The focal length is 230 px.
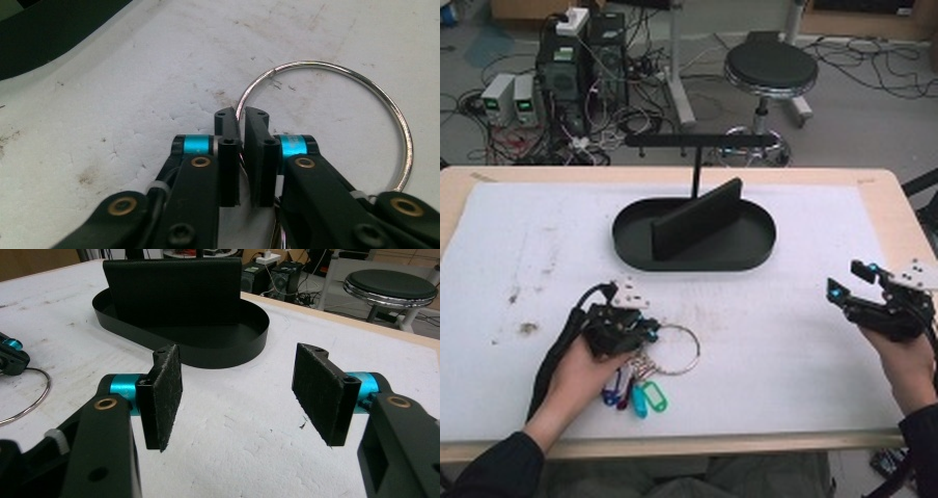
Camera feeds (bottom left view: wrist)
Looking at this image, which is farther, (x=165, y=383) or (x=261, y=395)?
(x=261, y=395)

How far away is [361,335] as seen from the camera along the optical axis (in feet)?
1.112

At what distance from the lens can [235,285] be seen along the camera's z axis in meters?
0.322

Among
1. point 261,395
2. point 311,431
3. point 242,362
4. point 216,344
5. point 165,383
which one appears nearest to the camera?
point 165,383

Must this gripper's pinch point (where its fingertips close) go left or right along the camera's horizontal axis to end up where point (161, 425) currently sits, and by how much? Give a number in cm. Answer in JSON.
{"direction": "left", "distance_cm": 3.1}

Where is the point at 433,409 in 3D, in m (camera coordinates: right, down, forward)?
(0.220, 0.037, 0.231)

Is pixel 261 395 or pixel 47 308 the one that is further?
pixel 47 308

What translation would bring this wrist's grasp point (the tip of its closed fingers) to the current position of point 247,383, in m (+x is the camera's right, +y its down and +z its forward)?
(0.023, 0.005, 0.146)

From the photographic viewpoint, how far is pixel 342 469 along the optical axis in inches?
7.14

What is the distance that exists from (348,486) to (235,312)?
26.2 cm

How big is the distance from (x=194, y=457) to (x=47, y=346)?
27.4 centimetres

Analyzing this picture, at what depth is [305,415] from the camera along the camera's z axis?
0.224 m

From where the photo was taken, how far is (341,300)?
2012 mm

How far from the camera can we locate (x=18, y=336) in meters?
0.330

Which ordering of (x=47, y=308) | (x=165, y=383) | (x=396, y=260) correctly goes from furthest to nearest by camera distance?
1. (x=396, y=260)
2. (x=47, y=308)
3. (x=165, y=383)

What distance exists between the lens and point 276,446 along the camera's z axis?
19.7 centimetres

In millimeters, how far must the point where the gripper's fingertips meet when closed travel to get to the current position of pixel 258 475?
101

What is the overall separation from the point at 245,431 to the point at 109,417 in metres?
0.158

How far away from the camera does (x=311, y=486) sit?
0.560ft

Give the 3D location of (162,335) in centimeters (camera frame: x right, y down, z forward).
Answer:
(-8.5, -5.6, 33.6)

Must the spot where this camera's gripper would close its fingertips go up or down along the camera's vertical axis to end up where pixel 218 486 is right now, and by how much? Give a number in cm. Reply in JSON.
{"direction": "down", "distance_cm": 8.0}

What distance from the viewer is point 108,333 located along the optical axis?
339mm

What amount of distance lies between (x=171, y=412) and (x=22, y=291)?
56.3 centimetres

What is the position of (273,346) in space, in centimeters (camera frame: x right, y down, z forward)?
(7.5, -3.8, 31.7)

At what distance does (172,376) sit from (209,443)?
0.372ft

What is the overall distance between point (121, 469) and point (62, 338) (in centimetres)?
35.1

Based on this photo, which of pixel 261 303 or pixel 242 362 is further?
pixel 261 303
